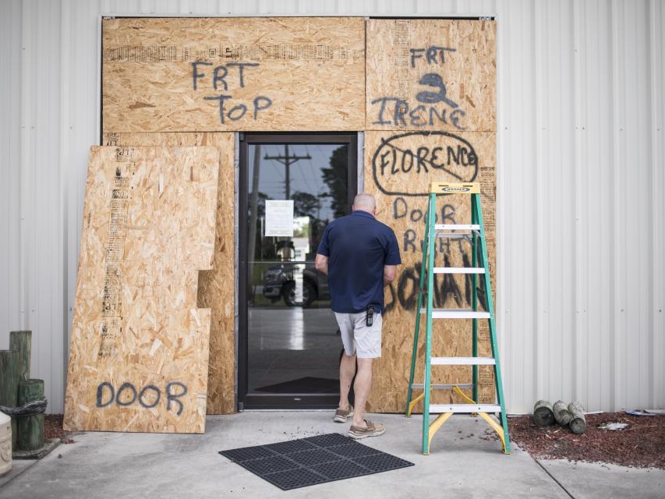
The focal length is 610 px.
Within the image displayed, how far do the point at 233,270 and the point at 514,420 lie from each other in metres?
3.10

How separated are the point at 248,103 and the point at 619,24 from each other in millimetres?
3844

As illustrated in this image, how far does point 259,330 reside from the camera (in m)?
6.20

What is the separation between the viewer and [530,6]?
20.0 ft

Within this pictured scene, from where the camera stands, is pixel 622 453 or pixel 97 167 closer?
pixel 622 453

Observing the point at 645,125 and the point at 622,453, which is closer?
the point at 622,453

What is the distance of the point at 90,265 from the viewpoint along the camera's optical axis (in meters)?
5.79

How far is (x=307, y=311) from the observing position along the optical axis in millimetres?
6225

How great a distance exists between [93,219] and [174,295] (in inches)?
43.5

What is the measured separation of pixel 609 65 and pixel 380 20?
236cm

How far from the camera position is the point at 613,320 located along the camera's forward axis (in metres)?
6.05

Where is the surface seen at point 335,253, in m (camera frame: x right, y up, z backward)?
(0.03, -0.03, -5.36)

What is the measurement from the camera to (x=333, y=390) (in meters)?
6.24

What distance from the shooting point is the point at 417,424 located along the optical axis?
222 inches

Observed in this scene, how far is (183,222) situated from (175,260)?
0.37 meters

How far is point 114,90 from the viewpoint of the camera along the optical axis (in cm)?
612

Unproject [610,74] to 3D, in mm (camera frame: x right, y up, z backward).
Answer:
(2816, 1775, -6093)

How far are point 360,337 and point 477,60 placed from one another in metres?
3.03

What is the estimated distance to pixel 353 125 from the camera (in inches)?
239

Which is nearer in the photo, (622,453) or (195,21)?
(622,453)

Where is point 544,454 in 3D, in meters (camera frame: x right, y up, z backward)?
(1.70, -1.64, -4.81)
